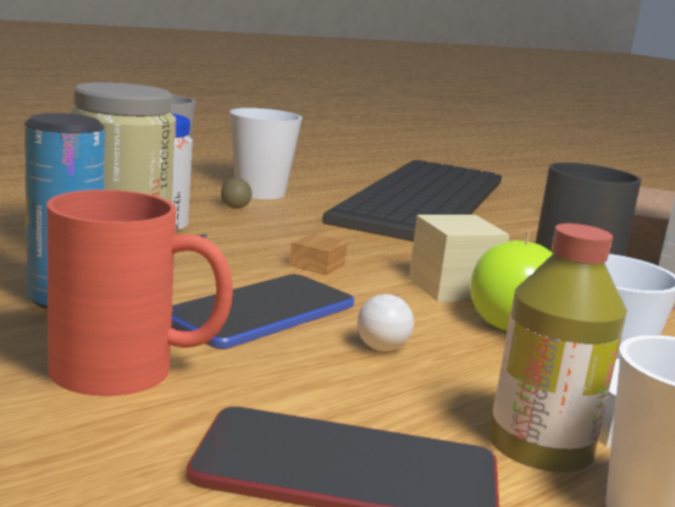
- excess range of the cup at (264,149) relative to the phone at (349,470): 513 mm
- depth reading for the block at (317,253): 740 mm
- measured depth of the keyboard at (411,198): 985 mm
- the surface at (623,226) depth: 734 mm
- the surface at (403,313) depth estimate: 584 mm
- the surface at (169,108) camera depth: 660 mm
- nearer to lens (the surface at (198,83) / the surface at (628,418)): the surface at (628,418)
